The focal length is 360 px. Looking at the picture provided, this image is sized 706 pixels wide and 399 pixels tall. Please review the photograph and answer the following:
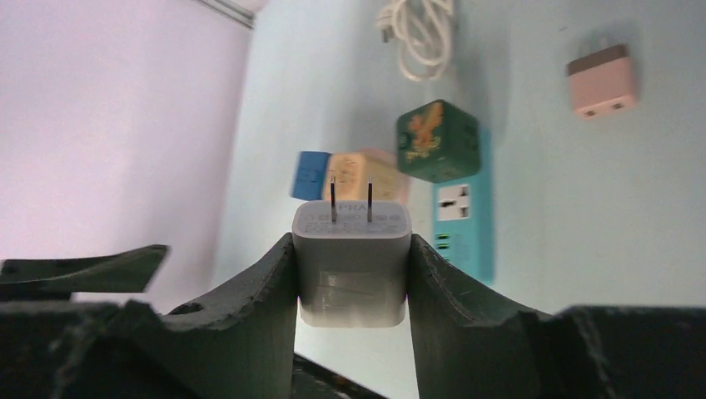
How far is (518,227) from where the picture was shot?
32.1 centimetres

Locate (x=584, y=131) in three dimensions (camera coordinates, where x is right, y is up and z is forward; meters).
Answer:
(0.189, 0.057, 0.294)

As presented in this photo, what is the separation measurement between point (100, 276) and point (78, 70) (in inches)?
23.74

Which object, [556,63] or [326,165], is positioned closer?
[556,63]

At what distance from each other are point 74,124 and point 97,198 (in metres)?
0.145

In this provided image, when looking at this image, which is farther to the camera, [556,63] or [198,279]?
[198,279]

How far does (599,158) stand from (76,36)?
87.2cm

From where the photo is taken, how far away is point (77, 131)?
674mm

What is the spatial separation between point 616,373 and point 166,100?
0.899 meters

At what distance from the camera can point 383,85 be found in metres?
0.483

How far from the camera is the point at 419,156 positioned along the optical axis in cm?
30.2

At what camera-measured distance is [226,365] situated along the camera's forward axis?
63mm

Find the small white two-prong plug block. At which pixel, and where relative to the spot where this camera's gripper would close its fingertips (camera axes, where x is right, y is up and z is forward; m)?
(351, 269), offset (-0.001, -0.007, -0.023)

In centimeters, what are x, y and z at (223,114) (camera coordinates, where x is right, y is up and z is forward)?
(-32.1, 20.8, 86.7)

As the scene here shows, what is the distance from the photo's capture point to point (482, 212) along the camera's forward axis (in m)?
0.325

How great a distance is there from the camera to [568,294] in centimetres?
28.3

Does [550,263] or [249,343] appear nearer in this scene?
[249,343]

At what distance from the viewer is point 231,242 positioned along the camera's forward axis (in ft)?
2.433
